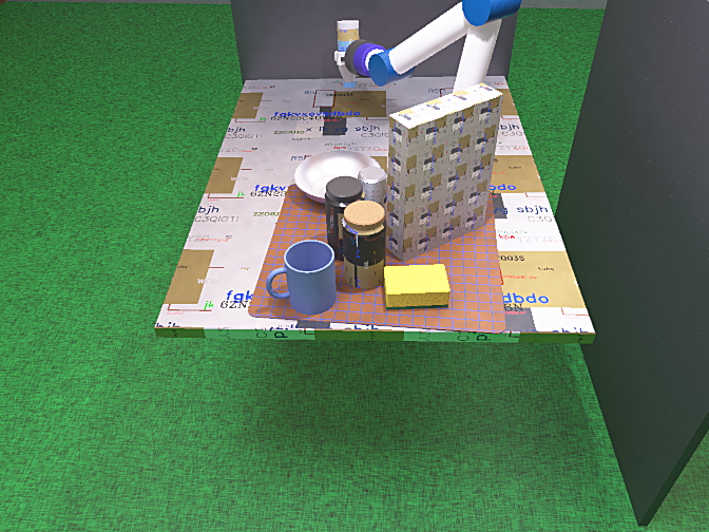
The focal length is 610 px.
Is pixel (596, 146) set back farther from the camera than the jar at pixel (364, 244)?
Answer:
yes
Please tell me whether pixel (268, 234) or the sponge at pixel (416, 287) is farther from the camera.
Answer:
pixel (268, 234)
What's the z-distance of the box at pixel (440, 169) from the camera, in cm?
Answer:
104 centimetres
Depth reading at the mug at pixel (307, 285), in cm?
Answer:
99 centimetres
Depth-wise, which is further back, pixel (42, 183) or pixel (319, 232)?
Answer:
pixel (42, 183)
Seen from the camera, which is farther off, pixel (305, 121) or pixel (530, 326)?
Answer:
pixel (305, 121)
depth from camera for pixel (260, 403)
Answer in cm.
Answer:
166 centimetres
